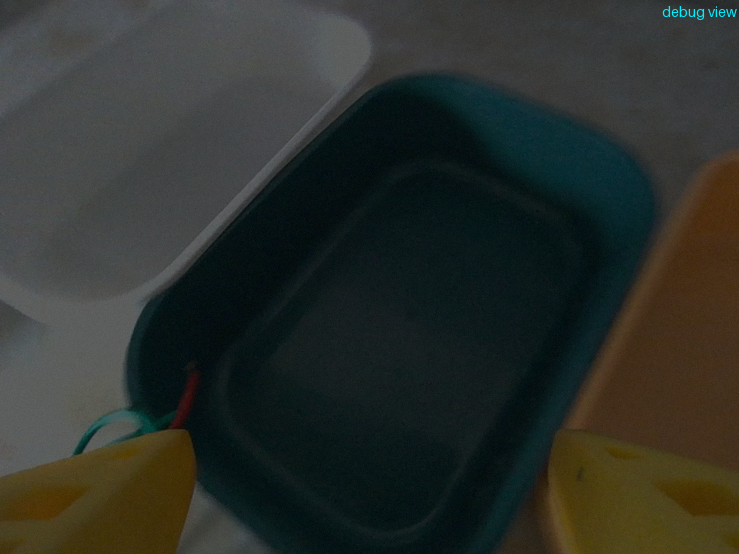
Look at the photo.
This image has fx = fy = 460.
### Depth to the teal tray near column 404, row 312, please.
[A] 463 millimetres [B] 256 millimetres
B

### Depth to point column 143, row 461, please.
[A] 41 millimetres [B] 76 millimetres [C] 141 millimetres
B

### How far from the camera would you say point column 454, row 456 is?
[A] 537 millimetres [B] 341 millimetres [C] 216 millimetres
C

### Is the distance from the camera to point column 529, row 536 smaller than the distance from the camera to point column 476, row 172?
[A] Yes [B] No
A

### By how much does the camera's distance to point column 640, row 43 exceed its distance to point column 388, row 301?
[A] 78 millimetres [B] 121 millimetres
B

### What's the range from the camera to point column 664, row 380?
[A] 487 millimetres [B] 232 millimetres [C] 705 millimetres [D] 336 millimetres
B

